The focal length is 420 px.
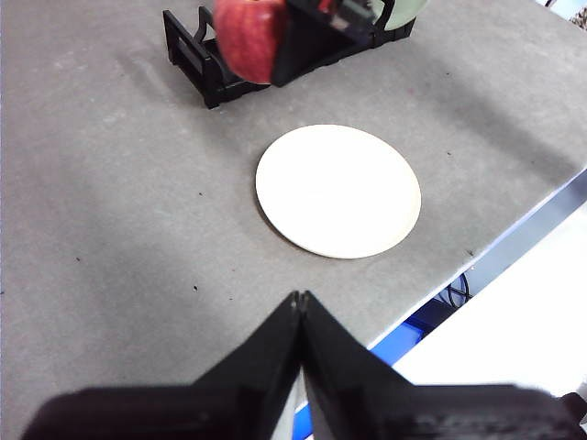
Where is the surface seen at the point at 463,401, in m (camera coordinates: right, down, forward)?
(0.021, 0.023, 0.054)

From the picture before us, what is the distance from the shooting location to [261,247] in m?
0.467

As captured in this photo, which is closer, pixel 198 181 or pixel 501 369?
pixel 501 369

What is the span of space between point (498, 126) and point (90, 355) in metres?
0.609

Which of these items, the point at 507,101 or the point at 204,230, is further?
the point at 507,101

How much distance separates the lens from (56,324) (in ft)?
1.291

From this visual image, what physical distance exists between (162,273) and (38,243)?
0.132 m

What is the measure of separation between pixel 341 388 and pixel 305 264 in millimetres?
387

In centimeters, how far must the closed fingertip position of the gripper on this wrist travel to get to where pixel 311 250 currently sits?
32.6

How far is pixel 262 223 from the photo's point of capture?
1.591 ft

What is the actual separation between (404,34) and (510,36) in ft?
0.700

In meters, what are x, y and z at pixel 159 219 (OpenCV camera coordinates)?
(-0.159, -0.001, 0.470)

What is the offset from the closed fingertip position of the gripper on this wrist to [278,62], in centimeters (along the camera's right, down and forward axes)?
(-1.7, -14.7, 18.5)

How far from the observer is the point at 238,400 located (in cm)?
5.6

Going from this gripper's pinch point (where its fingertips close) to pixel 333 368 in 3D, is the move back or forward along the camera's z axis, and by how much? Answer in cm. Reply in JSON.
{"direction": "back", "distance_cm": 4.9}

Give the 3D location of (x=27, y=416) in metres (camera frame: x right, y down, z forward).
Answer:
(-0.230, 0.165, 0.349)

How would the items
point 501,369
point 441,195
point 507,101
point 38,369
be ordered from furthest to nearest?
point 507,101 > point 441,195 > point 501,369 > point 38,369

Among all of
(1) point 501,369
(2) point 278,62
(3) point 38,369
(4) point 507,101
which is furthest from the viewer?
(4) point 507,101

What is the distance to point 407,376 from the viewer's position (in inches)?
17.19

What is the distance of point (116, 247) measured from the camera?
1.459 ft

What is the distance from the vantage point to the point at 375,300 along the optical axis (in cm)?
44.8

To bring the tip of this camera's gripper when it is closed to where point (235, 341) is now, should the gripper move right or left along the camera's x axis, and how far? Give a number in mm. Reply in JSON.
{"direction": "left", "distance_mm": 63}

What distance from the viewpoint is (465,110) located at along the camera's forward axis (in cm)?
64.2

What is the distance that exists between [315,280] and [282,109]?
0.882ft

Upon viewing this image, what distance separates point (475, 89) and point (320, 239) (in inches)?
15.91

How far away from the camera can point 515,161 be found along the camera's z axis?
592mm

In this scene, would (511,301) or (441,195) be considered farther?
(441,195)
